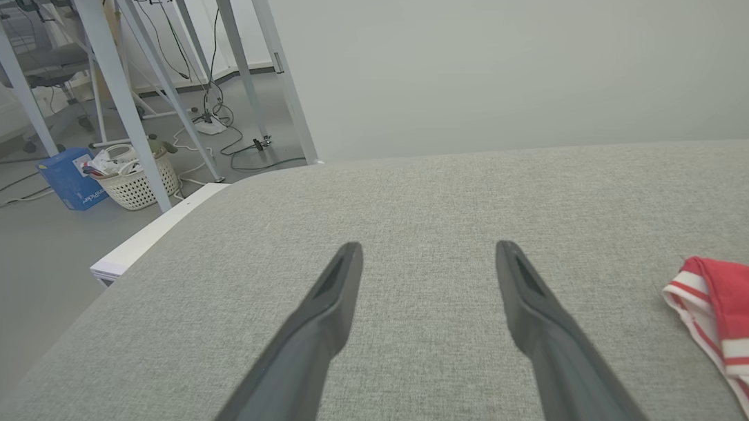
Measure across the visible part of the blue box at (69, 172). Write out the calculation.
True size ≈ 22.6 cm
Edge pixels: (60, 152), (87, 208)
Size in pixels = √((87 - 60)² + (208 - 152)²) = 62 px
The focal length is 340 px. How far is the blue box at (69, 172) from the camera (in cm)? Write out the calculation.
Depth = focal length · true size / size in pixels = 340 · 22.6 / 62 = 123.9 cm
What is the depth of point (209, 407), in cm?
18.7
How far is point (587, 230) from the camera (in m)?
0.251
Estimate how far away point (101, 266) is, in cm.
65.7
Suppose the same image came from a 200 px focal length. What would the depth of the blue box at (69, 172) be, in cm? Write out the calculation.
Depth = focal length · true size / size in pixels = 200 · 22.6 / 62 = 72.9 cm
